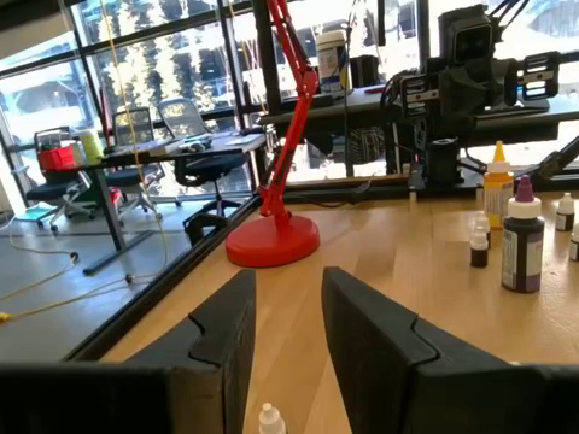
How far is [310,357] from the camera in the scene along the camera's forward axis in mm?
370

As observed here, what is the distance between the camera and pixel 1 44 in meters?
3.21

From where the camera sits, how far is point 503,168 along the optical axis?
0.53 metres

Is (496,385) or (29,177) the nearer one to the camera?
(496,385)

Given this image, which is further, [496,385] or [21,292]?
[21,292]

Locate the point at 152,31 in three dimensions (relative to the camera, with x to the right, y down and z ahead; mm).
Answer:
(-1129, -1525, 3128)

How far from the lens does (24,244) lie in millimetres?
3239

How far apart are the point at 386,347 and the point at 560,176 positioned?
817 mm

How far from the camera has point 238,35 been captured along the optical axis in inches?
113.24

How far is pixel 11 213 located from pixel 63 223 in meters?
0.76

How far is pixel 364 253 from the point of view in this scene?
1.850ft

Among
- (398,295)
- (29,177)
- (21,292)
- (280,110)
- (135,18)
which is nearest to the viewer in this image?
(398,295)

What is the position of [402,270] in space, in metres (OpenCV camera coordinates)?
(0.140, 0.068, 0.502)

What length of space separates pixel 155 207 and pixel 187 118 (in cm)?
89.2

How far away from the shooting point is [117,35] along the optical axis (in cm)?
318.7

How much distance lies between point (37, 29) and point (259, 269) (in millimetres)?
3715

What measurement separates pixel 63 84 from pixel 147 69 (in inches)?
37.58

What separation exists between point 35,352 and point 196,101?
2.26m

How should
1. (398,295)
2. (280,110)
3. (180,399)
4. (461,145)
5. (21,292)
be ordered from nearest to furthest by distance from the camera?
(180,399) → (398,295) → (461,145) → (280,110) → (21,292)

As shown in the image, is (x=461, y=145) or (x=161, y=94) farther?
(x=161, y=94)

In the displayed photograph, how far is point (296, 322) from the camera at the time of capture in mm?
425

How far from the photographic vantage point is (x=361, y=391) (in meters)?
0.08

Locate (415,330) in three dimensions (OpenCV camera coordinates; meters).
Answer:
(0.022, 0.020, 0.071)
